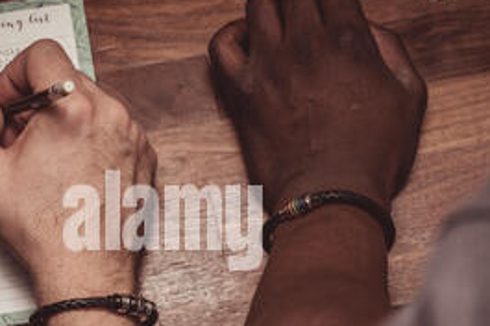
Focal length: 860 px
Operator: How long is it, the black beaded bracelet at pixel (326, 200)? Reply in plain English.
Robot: The estimate for the length of the black beaded bracelet at pixel (326, 200) is 74 mm.
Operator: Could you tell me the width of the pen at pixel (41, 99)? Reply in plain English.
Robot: Width-wise, the pen at pixel (41, 99) comes in at 9 mm.
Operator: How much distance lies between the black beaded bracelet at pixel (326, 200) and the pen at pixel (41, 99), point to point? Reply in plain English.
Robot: A straight line from the black beaded bracelet at pixel (326, 200) to the pen at pixel (41, 99) would be 181 mm long.
